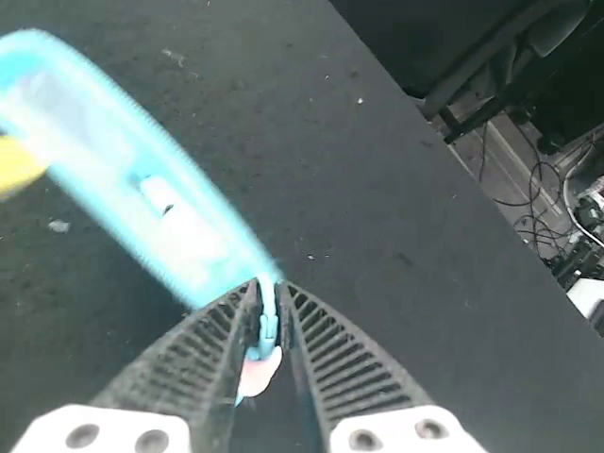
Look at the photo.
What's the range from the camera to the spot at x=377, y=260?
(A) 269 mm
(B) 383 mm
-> B
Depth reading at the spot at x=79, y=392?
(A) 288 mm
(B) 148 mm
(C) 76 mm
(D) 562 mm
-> A
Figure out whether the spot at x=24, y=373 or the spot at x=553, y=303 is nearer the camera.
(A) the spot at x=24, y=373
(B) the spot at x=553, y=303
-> A
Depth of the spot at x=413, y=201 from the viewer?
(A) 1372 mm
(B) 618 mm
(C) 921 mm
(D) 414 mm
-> D
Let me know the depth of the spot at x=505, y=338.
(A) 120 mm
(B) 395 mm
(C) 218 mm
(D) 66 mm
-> B
